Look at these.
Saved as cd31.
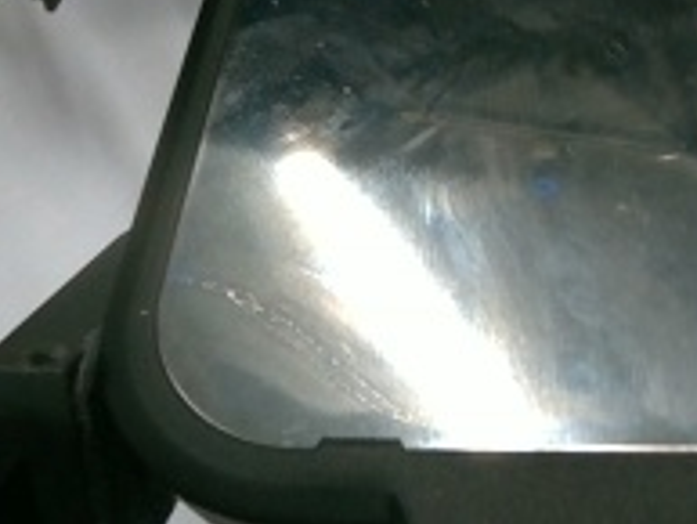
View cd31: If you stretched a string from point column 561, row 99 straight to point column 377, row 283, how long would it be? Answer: 0.028 m.
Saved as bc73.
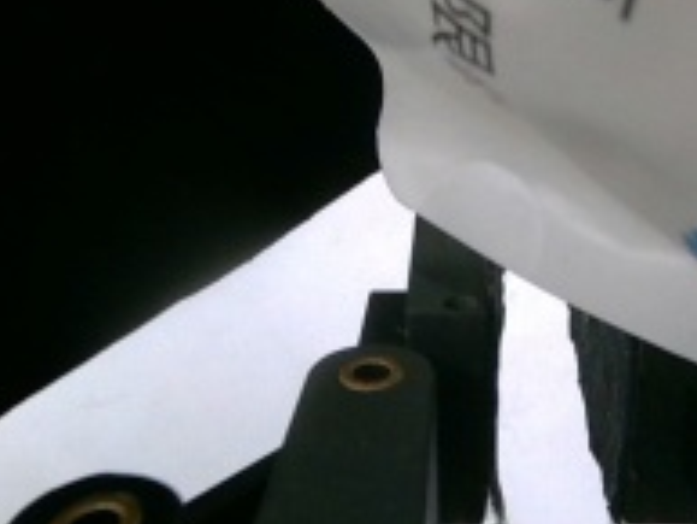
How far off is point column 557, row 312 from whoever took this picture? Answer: 0.276 m.
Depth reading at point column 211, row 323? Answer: 0.360 m.
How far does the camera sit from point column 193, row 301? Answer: 0.381 m.
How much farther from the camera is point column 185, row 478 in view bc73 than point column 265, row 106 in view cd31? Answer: 0.205 m.
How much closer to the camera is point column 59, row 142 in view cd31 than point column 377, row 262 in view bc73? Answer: 0.134 m.
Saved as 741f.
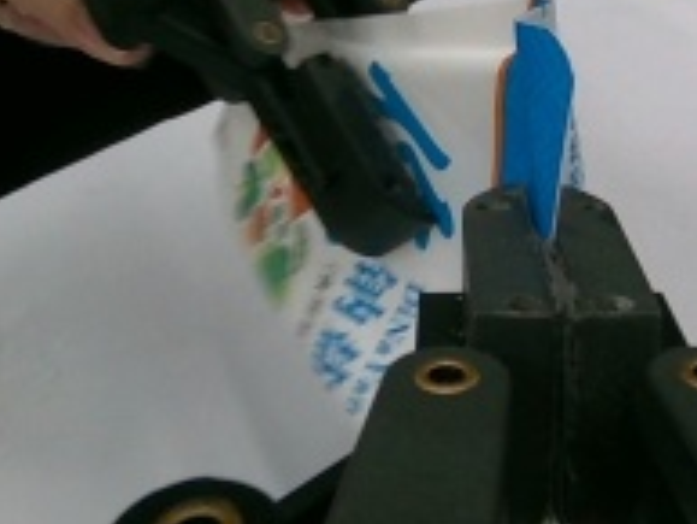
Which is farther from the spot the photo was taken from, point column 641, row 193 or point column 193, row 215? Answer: Point column 193, row 215.
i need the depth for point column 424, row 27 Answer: 0.147 m.
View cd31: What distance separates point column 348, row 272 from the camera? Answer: 0.072 m.
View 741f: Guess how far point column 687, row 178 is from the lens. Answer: 0.332 m.
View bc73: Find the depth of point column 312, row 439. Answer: 0.067 m.
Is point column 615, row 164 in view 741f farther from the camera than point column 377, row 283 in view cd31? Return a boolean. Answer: True
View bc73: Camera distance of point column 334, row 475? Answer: 0.063 m.
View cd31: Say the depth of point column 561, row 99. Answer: 0.078 m.
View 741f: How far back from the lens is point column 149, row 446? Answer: 0.325 m.
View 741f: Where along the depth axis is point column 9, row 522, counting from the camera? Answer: 0.321 m.
